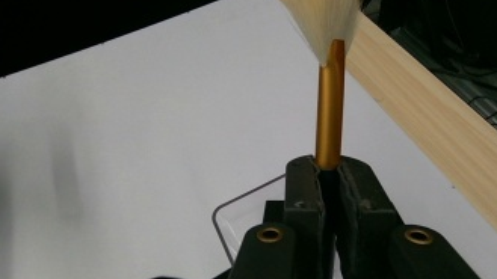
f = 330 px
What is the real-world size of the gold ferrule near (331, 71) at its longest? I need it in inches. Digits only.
1.4
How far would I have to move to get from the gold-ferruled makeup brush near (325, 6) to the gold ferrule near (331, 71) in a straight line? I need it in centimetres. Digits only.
1.7
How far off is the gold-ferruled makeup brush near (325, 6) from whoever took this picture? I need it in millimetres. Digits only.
88
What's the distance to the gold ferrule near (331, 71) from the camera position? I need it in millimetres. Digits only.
92
